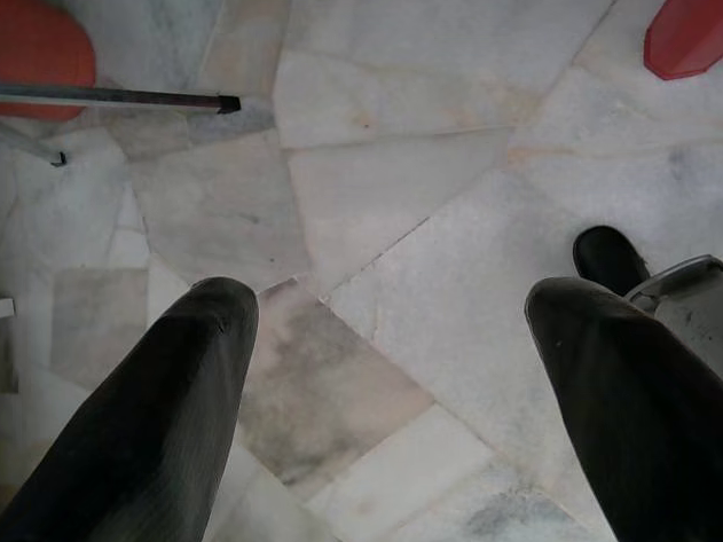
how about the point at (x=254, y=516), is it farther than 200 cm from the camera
no

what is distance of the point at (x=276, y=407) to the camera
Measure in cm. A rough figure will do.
That's 77 cm.

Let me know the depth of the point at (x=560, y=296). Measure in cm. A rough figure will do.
The camera is 9 cm from the point at (x=560, y=296).

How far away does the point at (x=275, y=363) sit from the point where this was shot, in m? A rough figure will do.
That's 0.76 m.

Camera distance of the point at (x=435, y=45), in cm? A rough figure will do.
Approximately 62 cm.

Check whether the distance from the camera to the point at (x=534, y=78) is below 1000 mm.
yes

